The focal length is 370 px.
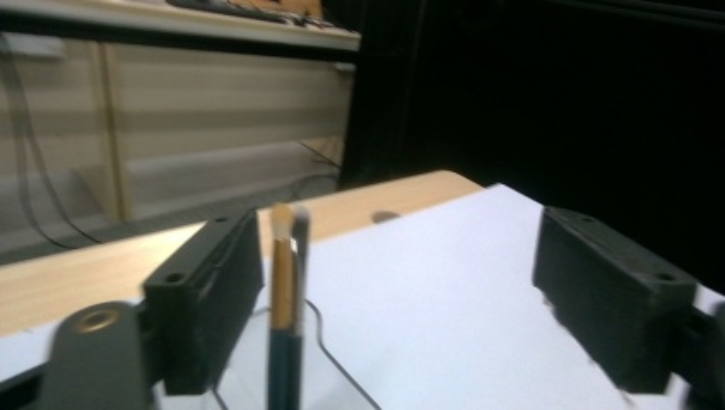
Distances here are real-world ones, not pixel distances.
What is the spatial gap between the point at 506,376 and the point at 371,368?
104mm

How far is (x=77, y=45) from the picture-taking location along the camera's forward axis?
102.2 centimetres

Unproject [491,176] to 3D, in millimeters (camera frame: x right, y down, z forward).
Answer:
(470, -104, 1362)

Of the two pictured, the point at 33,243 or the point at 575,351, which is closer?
the point at 575,351

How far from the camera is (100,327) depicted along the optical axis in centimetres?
6.2

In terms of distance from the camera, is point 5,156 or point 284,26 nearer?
point 5,156

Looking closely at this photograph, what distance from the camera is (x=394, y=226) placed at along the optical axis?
429 mm

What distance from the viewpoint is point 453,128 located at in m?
1.44

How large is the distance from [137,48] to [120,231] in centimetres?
62.8

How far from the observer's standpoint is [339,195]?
506 millimetres

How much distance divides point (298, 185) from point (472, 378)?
178.7 centimetres

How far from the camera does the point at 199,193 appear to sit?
165.1 cm

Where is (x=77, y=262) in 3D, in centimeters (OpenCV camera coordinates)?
(-23.5, 4.7, 30.2)

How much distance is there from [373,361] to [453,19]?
1415 millimetres

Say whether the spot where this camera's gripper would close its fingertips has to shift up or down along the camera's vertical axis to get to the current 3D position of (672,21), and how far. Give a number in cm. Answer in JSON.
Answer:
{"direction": "up", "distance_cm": 45.8}

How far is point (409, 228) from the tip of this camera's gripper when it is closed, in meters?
0.32

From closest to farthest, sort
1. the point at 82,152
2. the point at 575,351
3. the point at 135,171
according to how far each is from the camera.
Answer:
the point at 575,351, the point at 82,152, the point at 135,171

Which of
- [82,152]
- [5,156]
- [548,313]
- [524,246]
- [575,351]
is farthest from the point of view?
[82,152]

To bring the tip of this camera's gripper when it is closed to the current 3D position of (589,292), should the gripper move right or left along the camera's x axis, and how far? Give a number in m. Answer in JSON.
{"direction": "right", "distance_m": 0.039}

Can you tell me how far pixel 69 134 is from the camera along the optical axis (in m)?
1.10

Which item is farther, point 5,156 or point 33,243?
point 33,243

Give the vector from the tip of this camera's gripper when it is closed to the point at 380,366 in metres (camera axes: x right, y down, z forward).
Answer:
(0.002, 0.105, 0.145)

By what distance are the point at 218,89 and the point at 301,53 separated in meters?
0.47

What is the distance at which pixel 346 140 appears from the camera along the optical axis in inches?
56.36

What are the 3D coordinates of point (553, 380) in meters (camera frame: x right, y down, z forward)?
(0.145, 0.134, 0.281)

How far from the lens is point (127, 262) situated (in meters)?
0.31

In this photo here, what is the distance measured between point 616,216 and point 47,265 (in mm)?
1244
